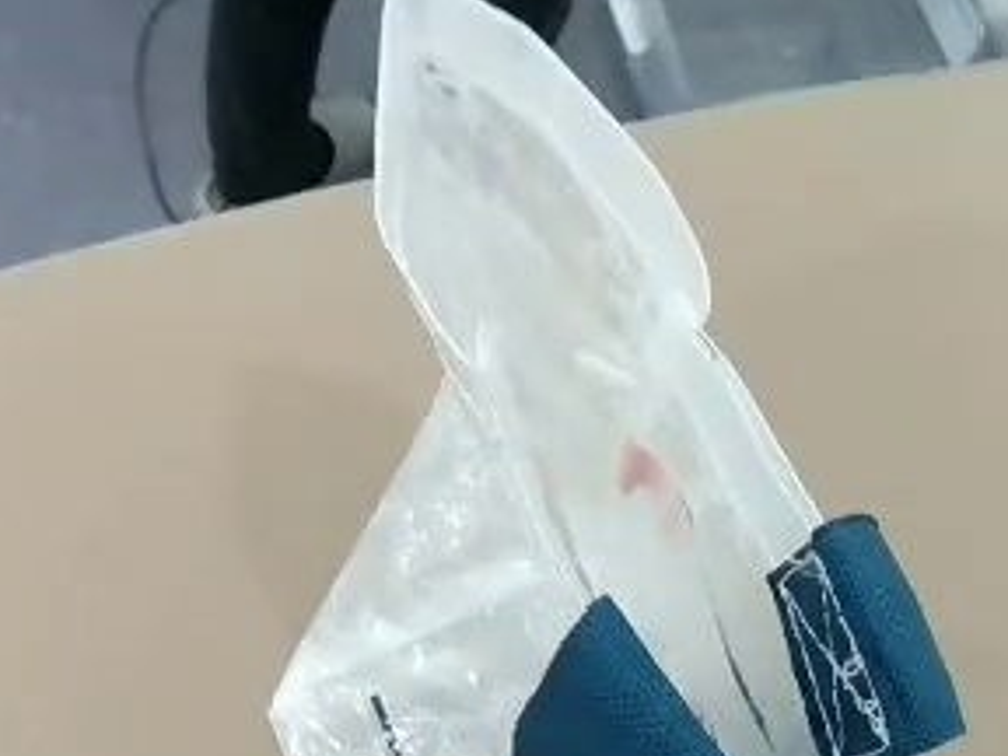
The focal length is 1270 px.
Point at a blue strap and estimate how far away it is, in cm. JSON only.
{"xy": [855, 631], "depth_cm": 17.6}
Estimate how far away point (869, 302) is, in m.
0.51
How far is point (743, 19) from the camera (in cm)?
161.7
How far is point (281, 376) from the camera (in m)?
0.45
